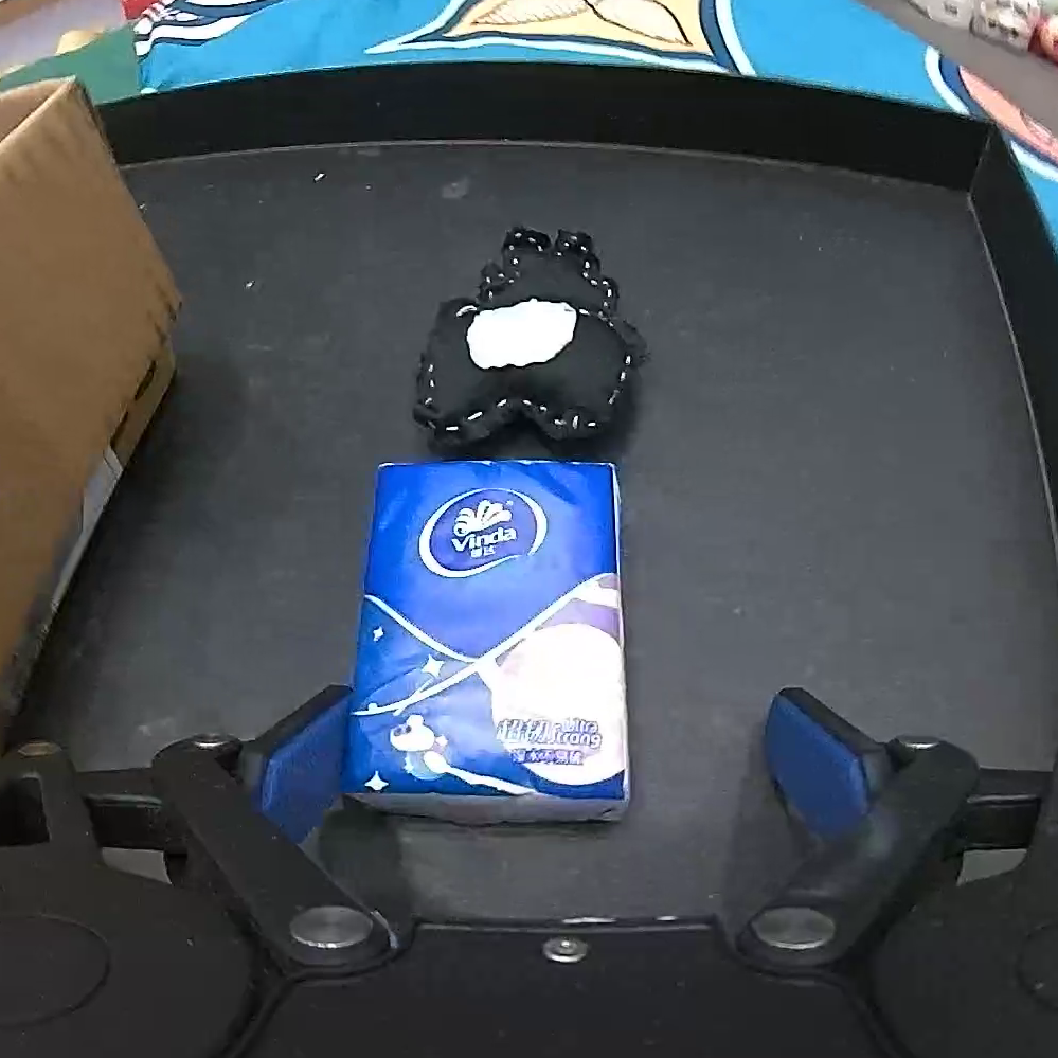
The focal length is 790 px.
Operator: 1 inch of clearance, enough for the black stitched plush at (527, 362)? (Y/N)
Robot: N
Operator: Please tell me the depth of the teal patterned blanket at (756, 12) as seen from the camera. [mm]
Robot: Along the camera's viewing axis, the teal patterned blanket at (756, 12) is 336 millimetres out.
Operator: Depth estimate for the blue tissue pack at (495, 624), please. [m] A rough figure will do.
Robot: Seen from the camera, the blue tissue pack at (495, 624) lies at a depth of 0.13 metres.
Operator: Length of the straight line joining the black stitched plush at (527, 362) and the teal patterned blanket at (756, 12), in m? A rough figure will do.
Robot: distance from the black stitched plush at (527, 362) to the teal patterned blanket at (756, 12) is roughly 0.29 metres
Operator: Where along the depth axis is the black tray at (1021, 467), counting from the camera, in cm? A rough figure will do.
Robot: From where the picture was taken, the black tray at (1021, 467) is about 18 centimetres away.
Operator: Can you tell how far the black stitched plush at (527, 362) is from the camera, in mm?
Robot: The black stitched plush at (527, 362) lies at roughly 179 millimetres from the camera.
